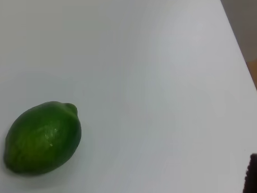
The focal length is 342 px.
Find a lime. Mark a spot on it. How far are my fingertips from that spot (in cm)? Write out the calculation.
Where the fingertips would meet: pixel (106, 179), depth ≈ 12.0 cm
Lime: pixel (43, 137), depth ≈ 33.5 cm
Ahead = object depth - fingertip depth = 33.5 - 12.0 = 21.5 cm
Right of the fingertips ≈ -5.7 cm
Down from the fingertips ≈ 1.3 cm
Straight-line distance = sqrt(ahead^2 + right^2 + down^2) = sqrt(21.5^2 + (-5.7)^2 + 1.3^2) = 22.3 cm
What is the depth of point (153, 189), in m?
0.371
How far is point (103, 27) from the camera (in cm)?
49.8
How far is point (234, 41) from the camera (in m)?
0.484
